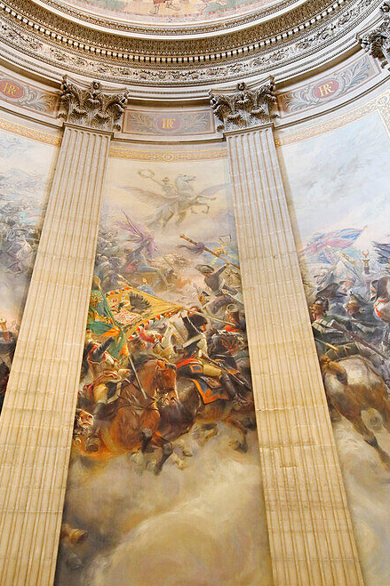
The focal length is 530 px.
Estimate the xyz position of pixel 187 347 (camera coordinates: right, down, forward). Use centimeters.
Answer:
(-12, 82, 843)

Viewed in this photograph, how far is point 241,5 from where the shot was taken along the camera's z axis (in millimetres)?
12655

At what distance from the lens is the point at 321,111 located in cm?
1028

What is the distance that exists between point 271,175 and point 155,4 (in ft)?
21.3

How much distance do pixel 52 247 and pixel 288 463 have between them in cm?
493

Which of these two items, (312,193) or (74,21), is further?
(74,21)

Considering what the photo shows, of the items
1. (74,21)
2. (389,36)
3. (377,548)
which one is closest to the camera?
(377,548)

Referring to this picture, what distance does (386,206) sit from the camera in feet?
28.1

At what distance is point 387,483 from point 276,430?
145 cm

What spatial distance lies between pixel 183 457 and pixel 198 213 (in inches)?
176

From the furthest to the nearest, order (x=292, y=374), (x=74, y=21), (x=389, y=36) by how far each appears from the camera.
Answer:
(x=74, y=21), (x=389, y=36), (x=292, y=374)

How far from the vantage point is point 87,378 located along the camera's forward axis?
26.2 feet

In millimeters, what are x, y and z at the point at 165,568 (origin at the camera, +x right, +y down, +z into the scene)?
(-370, 3337, 6840)

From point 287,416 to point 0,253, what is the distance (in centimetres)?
509

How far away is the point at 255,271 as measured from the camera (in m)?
8.85

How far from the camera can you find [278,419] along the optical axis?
7487mm

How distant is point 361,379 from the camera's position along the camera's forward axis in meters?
7.52

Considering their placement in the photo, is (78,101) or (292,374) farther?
(78,101)

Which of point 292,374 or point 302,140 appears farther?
point 302,140

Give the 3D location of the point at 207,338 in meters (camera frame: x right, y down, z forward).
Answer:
(0.19, 0.69, 8.47)

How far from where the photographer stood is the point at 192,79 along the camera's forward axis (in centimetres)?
1194

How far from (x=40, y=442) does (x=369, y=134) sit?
7377 mm

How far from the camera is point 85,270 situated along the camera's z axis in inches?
346
